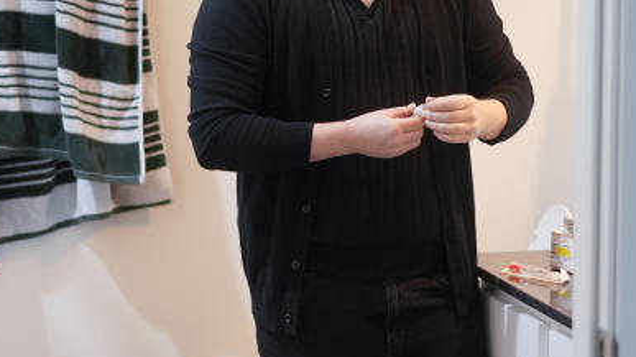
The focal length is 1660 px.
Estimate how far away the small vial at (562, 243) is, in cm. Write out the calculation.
Edge pixels: (564, 217), (562, 274)
True size ≈ 10.0 cm
Size in the image = √((564 − 562)² + (274 − 217)²) = 57 px
Depth = focal length × true size / size in the image = 1660 × 10.0 / 57 = 291.2 cm
